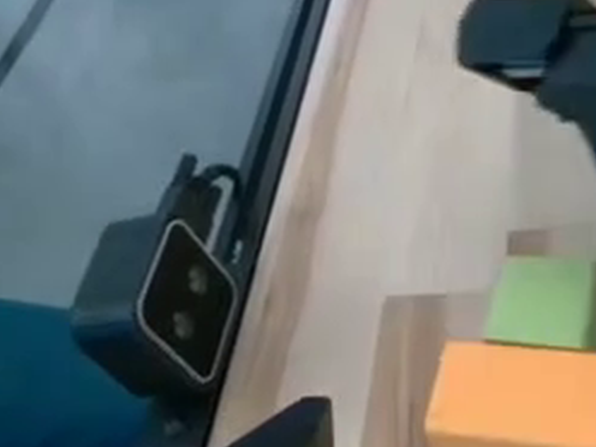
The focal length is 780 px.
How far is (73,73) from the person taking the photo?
7.226 feet

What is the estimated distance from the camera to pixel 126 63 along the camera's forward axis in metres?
2.148

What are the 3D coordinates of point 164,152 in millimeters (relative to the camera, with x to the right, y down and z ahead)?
(-286, -153, 1837)

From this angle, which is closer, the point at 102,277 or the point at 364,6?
the point at 102,277

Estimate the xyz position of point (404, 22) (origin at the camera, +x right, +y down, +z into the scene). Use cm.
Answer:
(5.2, -9.6, 38.3)

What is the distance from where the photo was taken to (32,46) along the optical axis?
2378 millimetres

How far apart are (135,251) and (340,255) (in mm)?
79

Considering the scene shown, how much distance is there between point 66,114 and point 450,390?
1.996 m

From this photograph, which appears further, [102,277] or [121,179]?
[121,179]

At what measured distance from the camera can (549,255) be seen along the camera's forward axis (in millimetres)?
265

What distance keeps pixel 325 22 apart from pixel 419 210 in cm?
14.5

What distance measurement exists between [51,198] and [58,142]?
0.641 feet

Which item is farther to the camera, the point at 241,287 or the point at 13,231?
the point at 13,231

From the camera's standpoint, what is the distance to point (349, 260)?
29.8 centimetres

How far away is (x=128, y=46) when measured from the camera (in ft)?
7.217

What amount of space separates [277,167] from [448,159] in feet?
0.248

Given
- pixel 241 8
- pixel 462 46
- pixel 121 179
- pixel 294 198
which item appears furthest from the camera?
pixel 241 8

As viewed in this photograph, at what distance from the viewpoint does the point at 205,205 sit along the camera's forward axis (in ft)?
0.998

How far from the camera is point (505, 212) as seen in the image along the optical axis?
0.285m

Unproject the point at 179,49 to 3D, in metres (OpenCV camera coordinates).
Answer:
(-0.288, -0.435, 2.106)

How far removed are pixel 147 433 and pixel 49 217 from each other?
1.633m

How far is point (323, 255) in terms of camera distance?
0.998 ft

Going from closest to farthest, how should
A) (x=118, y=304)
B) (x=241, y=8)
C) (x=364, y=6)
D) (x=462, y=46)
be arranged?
(x=462, y=46)
(x=118, y=304)
(x=364, y=6)
(x=241, y=8)
